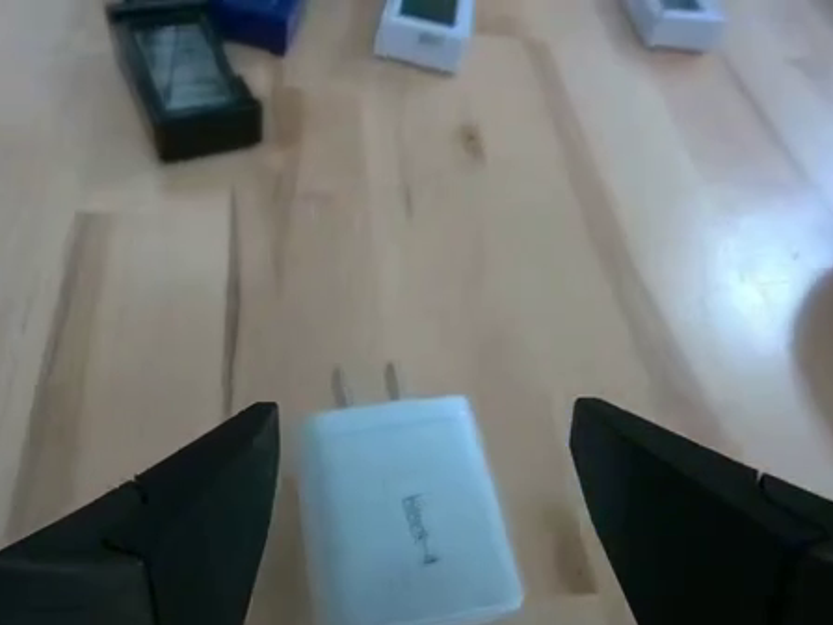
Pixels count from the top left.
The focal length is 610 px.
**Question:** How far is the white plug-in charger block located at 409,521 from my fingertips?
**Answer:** 19 mm

